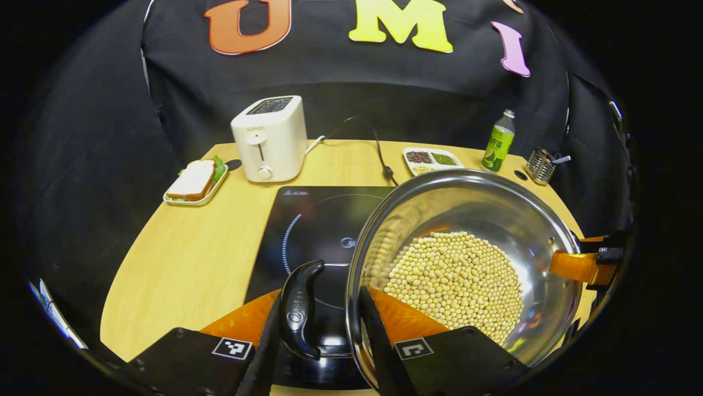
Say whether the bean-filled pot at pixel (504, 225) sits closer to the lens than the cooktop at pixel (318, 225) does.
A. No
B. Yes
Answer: B.
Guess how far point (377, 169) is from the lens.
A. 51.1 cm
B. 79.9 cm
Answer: A.
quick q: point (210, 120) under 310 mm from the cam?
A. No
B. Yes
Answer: A.
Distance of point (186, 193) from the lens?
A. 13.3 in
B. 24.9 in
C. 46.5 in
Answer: A.
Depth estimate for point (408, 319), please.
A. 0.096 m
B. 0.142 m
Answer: A.
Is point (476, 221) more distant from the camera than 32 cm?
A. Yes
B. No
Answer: B.
